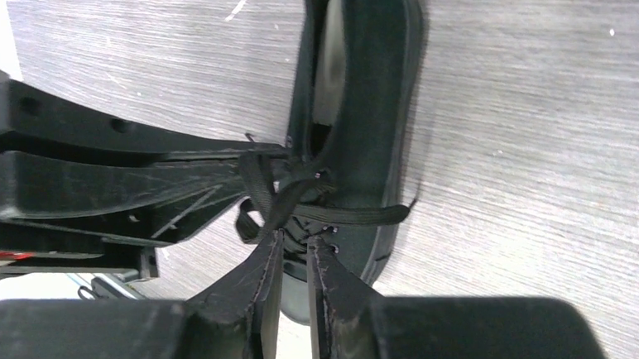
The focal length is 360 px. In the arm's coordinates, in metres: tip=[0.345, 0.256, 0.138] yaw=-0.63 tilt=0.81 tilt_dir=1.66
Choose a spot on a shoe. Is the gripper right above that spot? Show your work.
Shoe: at (336, 202)
Spot straight below the gripper: (380, 191)
Offset right in the picture ~ -0.022 m
Offset up in the picture ~ -0.006 m
Picture right, in the arm's axes = (cos(yaw), sin(yaw)) = (cos(-0.63), sin(-0.63)) = (0.808, -0.589)
Picture up, in the arm's axes = (-sin(yaw), cos(yaw)) = (0.589, 0.808)
Move = offset right * picture right + offset up * picture up = -0.022 * (0.808, -0.589) + (-0.006) * (0.589, 0.808) = (-0.021, 0.008) m
New position = tip + move = (0.345, 0.256) + (-0.021, 0.008) = (0.324, 0.264) m
Length of the move = sqrt((-0.021)**2 + 0.008**2) = 0.022 m
Lined up (within 0.02 m)? 0.022 >= 0.02, so no
